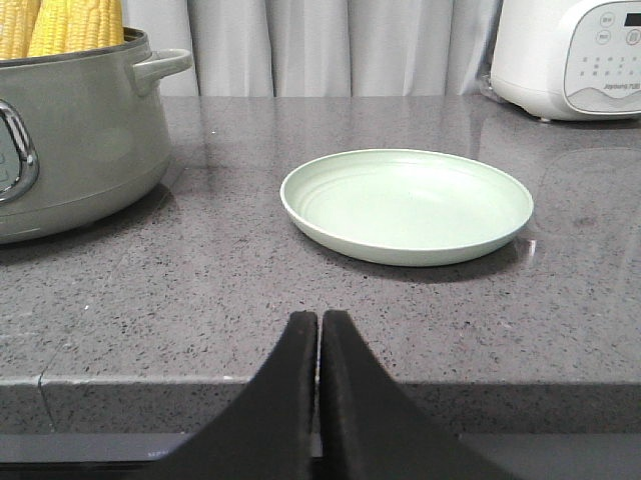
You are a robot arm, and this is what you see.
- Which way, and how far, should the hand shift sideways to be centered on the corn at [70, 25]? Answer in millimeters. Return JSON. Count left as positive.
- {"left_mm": 209}
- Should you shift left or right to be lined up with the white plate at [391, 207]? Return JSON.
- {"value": "right"}
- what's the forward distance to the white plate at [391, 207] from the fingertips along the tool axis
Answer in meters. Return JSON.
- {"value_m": 0.298}
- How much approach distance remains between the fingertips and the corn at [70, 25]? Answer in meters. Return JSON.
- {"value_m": 0.361}
